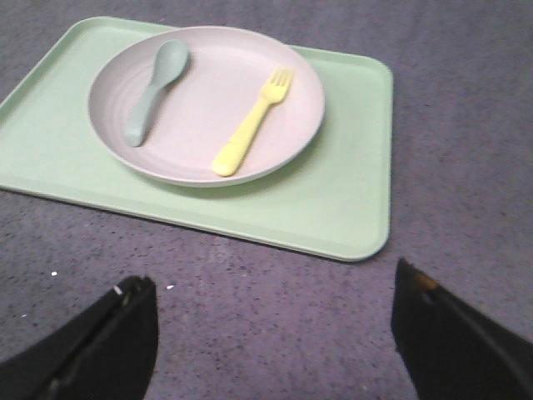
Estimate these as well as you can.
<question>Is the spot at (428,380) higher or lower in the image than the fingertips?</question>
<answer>Lower</answer>
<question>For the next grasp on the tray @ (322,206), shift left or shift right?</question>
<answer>Right</answer>
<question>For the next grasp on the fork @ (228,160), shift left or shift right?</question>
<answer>Left</answer>
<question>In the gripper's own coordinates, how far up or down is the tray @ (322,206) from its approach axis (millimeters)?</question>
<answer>Down 66 mm</answer>
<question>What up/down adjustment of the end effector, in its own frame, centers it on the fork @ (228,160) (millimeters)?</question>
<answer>Down 34 mm</answer>
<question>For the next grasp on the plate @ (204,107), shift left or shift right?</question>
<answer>Left</answer>
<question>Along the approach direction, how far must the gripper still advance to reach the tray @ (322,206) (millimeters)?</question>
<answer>229 mm</answer>
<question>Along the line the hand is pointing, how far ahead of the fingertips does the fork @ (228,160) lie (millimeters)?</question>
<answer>258 mm</answer>
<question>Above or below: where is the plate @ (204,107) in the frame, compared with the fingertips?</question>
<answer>Above</answer>
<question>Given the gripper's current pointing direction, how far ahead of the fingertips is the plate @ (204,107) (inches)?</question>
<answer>12.9 in</answer>
